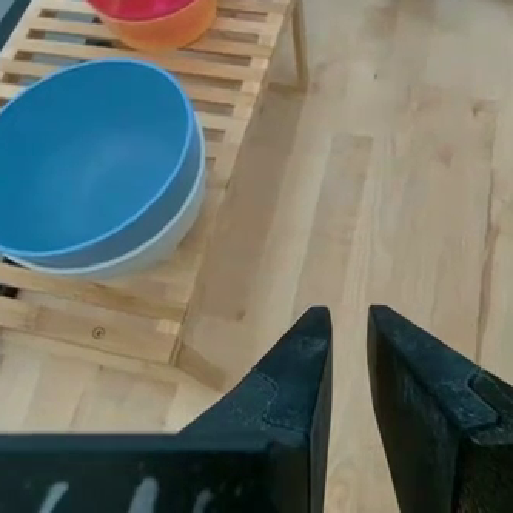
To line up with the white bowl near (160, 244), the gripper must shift left.
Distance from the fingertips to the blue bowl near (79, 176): 310 millimeters.
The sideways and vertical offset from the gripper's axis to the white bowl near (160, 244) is 101 millimeters left and 52 millimeters down.
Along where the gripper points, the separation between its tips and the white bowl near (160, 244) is 193 millimeters.
